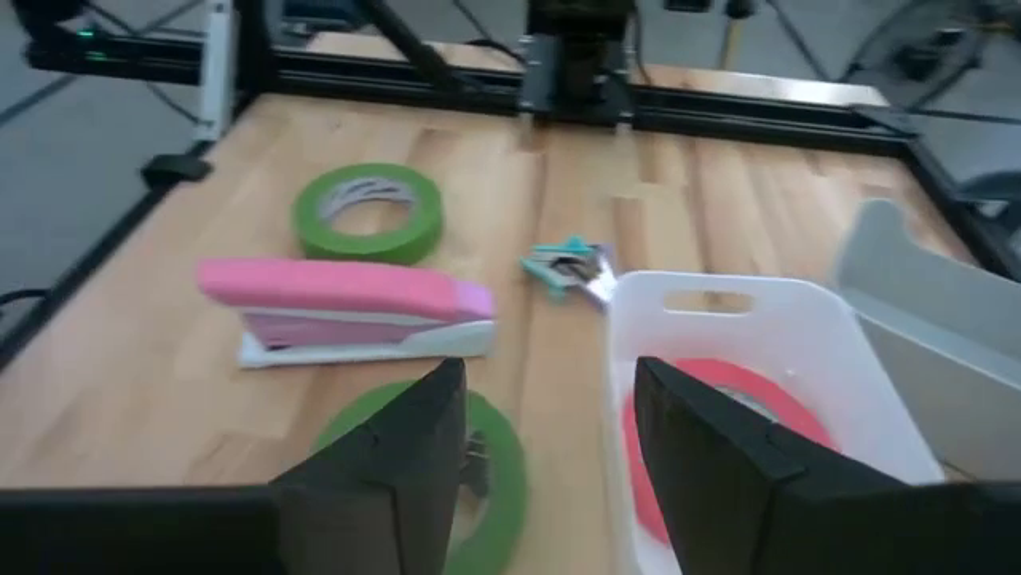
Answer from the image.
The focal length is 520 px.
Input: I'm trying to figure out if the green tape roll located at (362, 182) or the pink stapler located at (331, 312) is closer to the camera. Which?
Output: The pink stapler.
